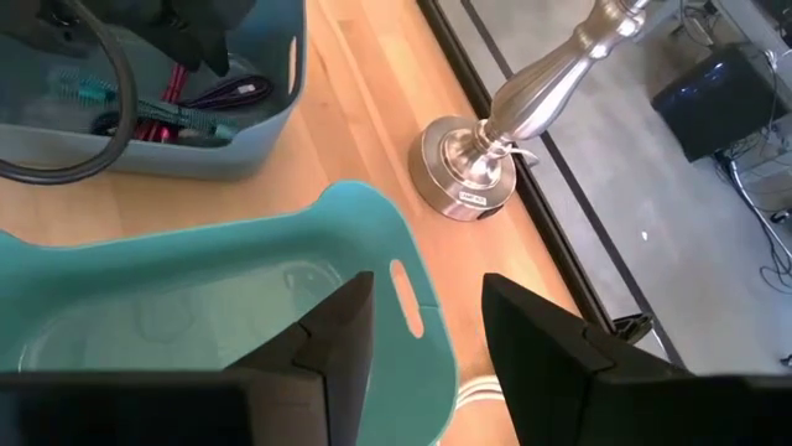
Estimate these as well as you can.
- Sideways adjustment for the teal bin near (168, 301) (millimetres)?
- 189 mm left, more or less.
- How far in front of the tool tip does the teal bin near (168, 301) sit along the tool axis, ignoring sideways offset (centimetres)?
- Approximately 17.7 cm.
